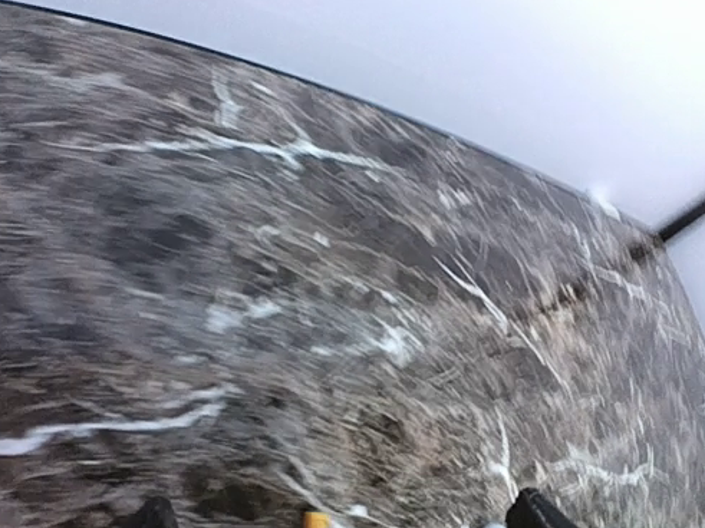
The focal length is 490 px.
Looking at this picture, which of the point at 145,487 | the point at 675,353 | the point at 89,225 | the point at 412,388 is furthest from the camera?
the point at 675,353

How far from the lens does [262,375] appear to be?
25.4 cm

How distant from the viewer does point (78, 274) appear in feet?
0.734

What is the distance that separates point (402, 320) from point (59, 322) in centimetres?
21.4

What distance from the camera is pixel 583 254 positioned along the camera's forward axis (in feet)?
1.810

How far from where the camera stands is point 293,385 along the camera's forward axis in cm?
26.1

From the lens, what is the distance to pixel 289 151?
357mm

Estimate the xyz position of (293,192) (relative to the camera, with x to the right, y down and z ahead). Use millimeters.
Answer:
(-41, -49, 337)

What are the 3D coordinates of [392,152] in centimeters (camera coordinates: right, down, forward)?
(3.6, -9.9, 43.1)

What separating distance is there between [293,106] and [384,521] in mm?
313

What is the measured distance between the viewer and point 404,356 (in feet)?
1.034

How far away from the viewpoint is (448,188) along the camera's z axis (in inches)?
17.77

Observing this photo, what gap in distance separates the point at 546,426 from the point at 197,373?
0.271 meters

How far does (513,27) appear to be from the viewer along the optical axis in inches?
16.94

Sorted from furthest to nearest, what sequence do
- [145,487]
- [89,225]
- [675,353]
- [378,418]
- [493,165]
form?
[675,353], [493,165], [378,418], [89,225], [145,487]

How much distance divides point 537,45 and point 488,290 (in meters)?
0.264

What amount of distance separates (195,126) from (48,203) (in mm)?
121

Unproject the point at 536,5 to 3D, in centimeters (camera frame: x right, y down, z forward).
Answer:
(17.9, -24.8, 40.8)

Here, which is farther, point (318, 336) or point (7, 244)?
point (318, 336)

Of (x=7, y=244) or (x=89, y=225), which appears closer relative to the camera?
(x=7, y=244)

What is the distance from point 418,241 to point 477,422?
0.477 ft

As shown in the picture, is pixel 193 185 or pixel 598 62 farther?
pixel 598 62

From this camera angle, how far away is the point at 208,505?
20.2 cm
